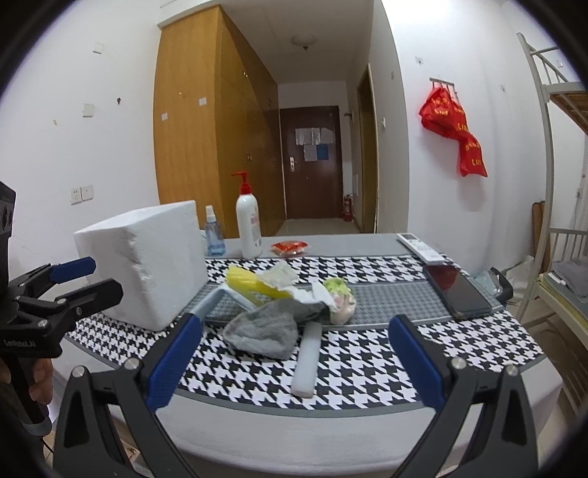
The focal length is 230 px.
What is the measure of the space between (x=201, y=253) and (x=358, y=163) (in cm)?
300.1

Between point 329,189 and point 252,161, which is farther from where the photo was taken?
point 329,189

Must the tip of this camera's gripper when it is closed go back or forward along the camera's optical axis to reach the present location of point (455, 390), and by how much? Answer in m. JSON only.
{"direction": "back", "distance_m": 0.081}

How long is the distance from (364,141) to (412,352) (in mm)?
2920

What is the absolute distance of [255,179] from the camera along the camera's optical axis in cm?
233.3

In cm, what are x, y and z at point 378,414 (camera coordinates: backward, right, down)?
(-15.3, 7.5, 14.8)

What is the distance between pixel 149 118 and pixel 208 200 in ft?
2.94

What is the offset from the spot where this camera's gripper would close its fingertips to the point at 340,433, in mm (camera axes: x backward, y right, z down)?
(-11, 38, 118)

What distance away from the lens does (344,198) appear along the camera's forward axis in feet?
12.55

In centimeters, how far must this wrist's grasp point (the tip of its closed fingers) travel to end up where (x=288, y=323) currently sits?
12.5

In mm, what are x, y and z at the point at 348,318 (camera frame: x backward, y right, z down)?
(-280, 71, 89)

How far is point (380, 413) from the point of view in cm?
15.3

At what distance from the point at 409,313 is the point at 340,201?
3.82 meters

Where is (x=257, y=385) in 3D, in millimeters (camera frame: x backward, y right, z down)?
(-200, -38, 138)

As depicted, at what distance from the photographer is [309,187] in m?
3.90

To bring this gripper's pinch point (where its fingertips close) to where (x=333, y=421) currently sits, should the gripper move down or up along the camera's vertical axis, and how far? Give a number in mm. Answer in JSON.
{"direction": "down", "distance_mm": 114}

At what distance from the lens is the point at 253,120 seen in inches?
84.73

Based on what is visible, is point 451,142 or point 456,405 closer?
point 456,405

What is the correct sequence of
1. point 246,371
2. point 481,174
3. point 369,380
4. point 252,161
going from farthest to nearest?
point 252,161, point 481,174, point 246,371, point 369,380

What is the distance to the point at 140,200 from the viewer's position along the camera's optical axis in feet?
4.44

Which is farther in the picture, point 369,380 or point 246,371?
point 246,371

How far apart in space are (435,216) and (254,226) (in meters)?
1.29

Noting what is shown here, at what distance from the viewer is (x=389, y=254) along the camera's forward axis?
48.6 cm

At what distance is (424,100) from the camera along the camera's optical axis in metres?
1.01

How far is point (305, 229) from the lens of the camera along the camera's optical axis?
11.368ft

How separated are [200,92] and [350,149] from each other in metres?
2.91

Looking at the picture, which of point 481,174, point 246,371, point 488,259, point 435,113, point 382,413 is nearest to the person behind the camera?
point 382,413
